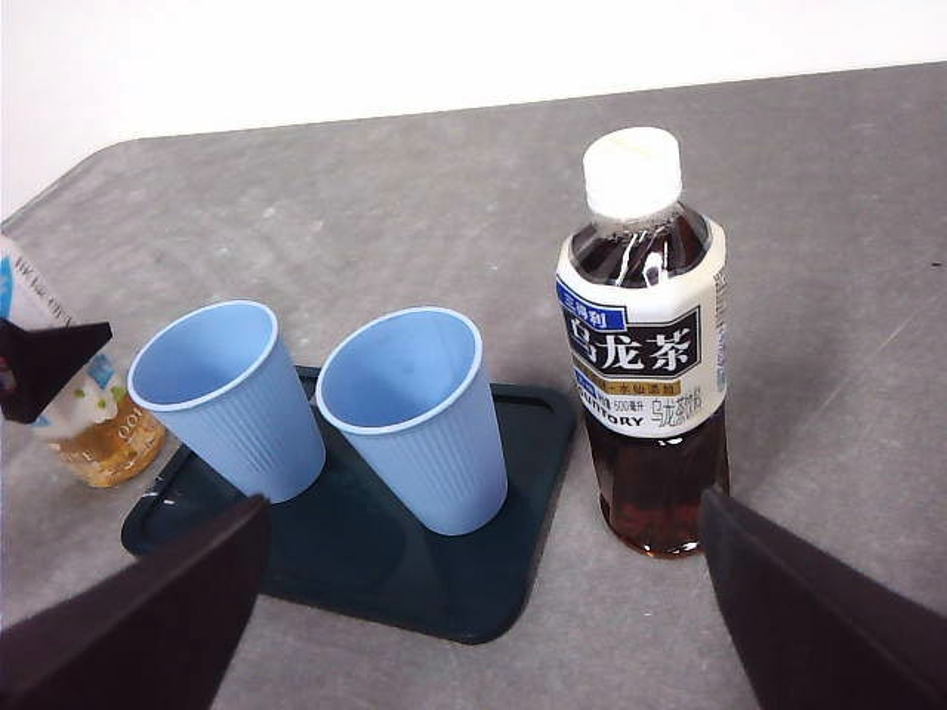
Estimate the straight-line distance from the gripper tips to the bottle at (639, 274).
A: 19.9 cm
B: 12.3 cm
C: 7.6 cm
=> B
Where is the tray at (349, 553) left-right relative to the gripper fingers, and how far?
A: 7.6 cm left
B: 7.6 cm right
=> A
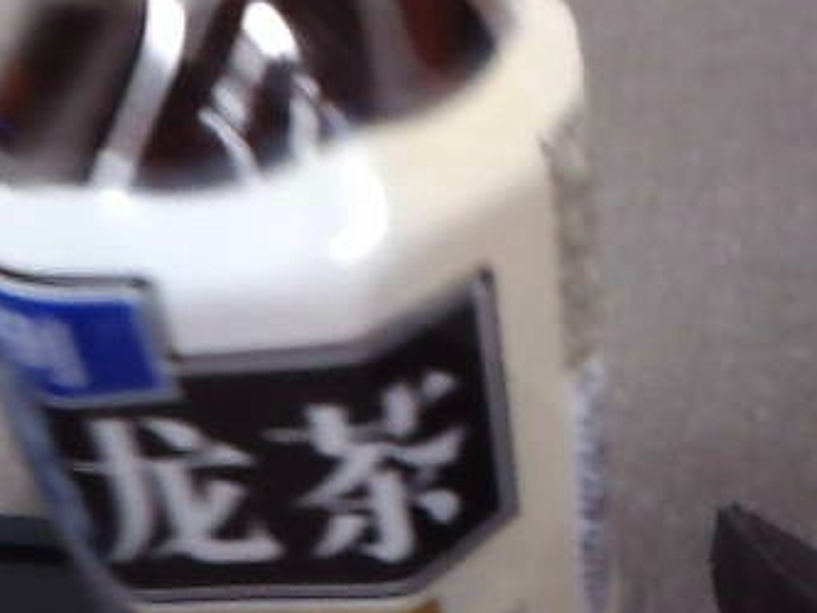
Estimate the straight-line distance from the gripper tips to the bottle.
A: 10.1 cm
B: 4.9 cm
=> B
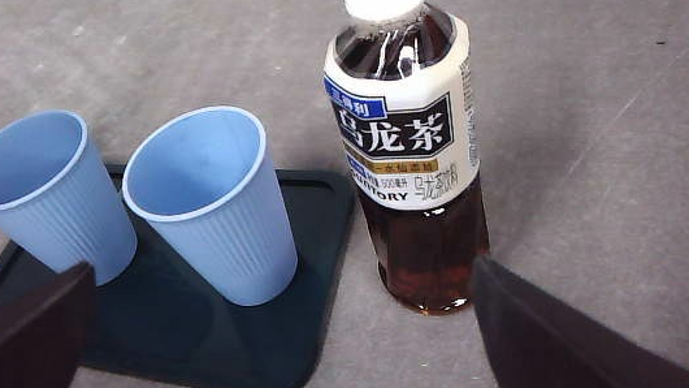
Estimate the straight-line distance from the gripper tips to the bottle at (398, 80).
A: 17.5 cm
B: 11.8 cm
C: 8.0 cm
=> B
